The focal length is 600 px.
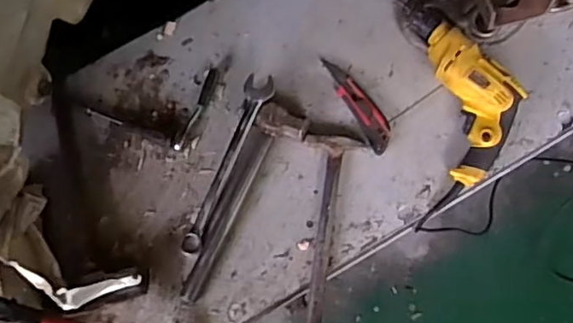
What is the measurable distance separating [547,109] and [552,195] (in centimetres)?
51.0

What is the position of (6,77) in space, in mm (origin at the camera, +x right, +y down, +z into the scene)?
(-264, -80, 584)

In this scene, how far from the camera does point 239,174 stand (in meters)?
0.918

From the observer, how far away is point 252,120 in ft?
2.997

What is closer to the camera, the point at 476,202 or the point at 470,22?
the point at 470,22

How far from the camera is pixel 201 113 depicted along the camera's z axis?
97.0cm

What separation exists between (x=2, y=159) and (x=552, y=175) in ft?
3.900

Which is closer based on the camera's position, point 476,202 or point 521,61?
point 521,61

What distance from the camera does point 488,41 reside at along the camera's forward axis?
3.185 feet

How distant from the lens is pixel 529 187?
1.380 metres

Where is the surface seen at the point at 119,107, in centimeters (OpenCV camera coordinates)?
(-26.8, -8.8, 99.0)

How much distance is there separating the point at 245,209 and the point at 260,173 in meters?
0.060

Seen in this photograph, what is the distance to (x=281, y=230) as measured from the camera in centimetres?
91.1

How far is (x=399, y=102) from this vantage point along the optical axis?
0.952 meters

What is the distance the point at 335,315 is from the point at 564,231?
21.87 inches

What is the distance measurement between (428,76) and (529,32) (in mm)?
185

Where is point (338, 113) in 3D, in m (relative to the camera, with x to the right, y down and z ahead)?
(0.084, -0.077, 0.950)

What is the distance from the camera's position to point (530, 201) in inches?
54.12

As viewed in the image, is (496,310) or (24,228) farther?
(496,310)

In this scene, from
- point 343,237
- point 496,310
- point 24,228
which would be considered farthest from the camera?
point 496,310

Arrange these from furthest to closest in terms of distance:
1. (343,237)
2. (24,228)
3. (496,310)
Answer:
(496,310), (343,237), (24,228)

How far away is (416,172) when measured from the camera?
0.921m

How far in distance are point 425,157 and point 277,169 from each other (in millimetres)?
233
